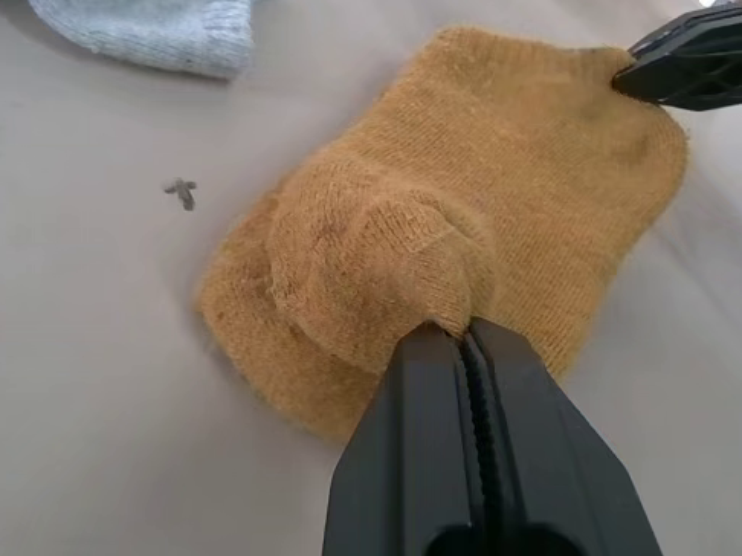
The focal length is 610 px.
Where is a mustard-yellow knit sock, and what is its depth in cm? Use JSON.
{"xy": [493, 188], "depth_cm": 17.1}
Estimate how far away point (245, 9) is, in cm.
16.5
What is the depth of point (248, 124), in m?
0.159
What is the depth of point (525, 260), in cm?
15.9
